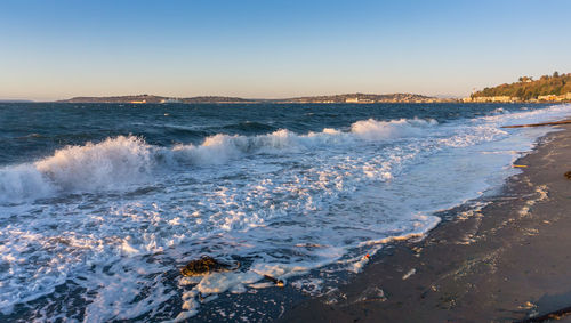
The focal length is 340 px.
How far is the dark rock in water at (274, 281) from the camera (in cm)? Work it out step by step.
Edge pixels: (263, 277), (284, 285)
Actual span ≈ 23.4 cm
Span in the image = √((284 − 263)² + (285 − 277)²) = 22 px
Depth = focal length × actual span / span in the image = 340 × 23.4 / 22 = 361.6 cm
